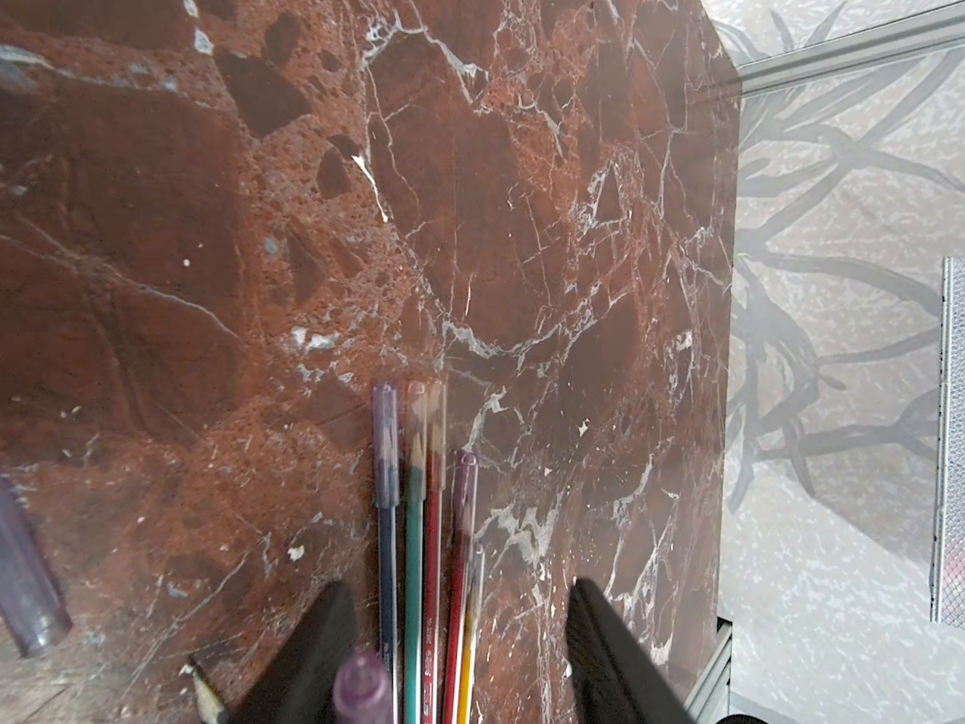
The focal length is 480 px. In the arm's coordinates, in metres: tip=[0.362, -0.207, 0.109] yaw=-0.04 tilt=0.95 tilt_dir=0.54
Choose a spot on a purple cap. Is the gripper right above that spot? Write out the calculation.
Purple cap: at (365, 701)
Where the gripper would land: (235, 495)
Error right in the picture ≈ -0.024 m (measured in the arm's xy plane; from this camera angle, the point appears right of the landing spot)
Error up in the picture ≈ -0.005 m
Picture right, in the arm's axes = (cos(yaw), sin(yaw)) = (cos(-0.04), sin(-0.04)) = (0.999, -0.040)
Picture up, in the arm's axes = (-sin(yaw), cos(yaw)) = (0.040, 0.999)
Move = error right × picture right + error up × picture up = -0.024 × (0.999, -0.040) + (-0.005) × (0.040, 0.999) = (-0.024, -0.004) m
Goal = tip + move = (0.362, -0.207) + (-0.024, -0.004) = (0.338, -0.211) m
Distance to move = √((-0.024)² + (-0.004)²) = 0.024 m
Lined up (within 0.02 m)? 0.024 ≥ 0.02, so no
